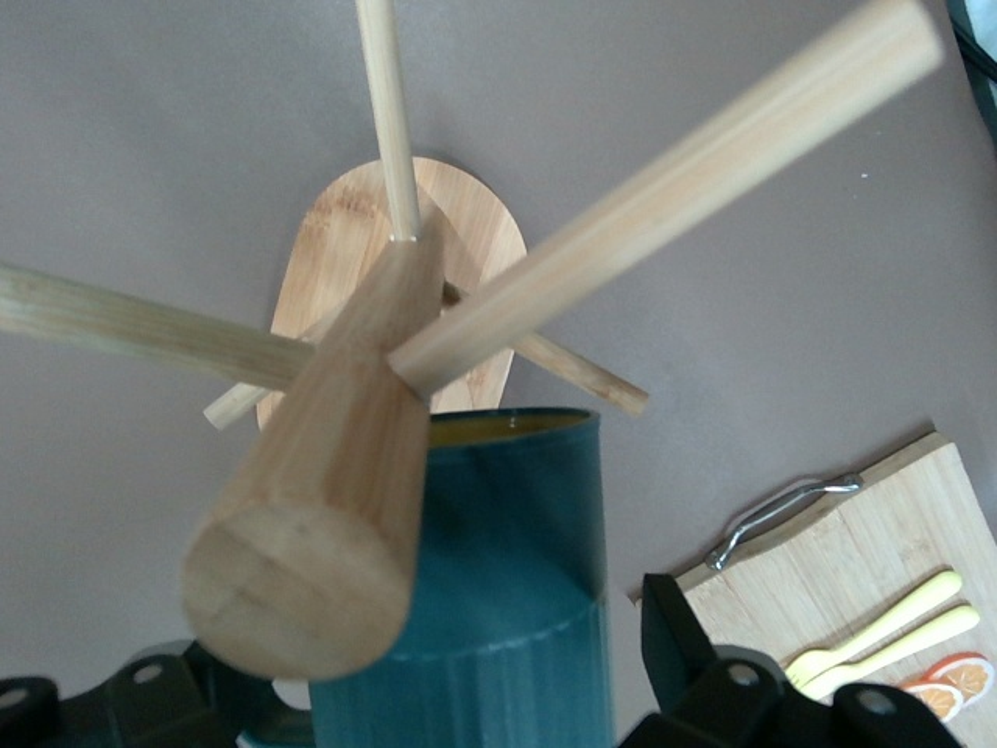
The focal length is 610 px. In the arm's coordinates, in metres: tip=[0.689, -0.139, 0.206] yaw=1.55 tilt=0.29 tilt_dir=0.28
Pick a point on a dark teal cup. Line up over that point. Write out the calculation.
Dark teal cup: pixel (496, 663)
Where the gripper would land: (454, 360)
Error right in the image ≈ 0.006 m
Error up in the image ≈ 0.022 m (measured parallel to the ground, though from here the point appears below the landing spot)
Image right, in the arm's axes = (cos(yaw), sin(yaw)) = (cos(1.55), sin(1.55)) = (0.021, 1.000)
Image up, in the arm's axes = (-sin(yaw), cos(yaw)) = (-1.000, 0.021)
Move = error right × image right + error up × image up = 0.006 × (0.021, 1.000) + 0.022 × (-1.000, 0.021) = (-0.022, 0.006) m
Target = tip + move = (0.689, -0.139) + (-0.022, 0.006) = (0.667, -0.133) m
Length of the move = √((-0.022)² + 0.006²) = 0.023 m
Lined up before the move (within 0.02 m)? 0.023 ≥ 0.02, so no
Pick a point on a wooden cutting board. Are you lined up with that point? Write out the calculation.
Wooden cutting board: pixel (812, 580)
Where the gripper would land: (454, 360)
Error right in the image ≈ 0.246 m
Error up in the image ≈ -0.171 m
Image right, in the arm's axes = (cos(yaw), sin(yaw)) = (cos(1.55), sin(1.55)) = (0.021, 1.000)
Image up, in the arm's axes = (-sin(yaw), cos(yaw)) = (-1.000, 0.021)
Move = error right × image right + error up × image up = 0.246 × (0.021, 1.000) + (-0.171) × (-1.000, 0.021) = (0.176, 0.242) m
Target = tip + move = (0.689, -0.139) + (0.176, 0.242) = (0.865, 0.103) m
Length of the move = √(0.176² + 0.242²) = 0.299 m
Lined up (within 0.02 m)? 0.299 ≥ 0.02, so no
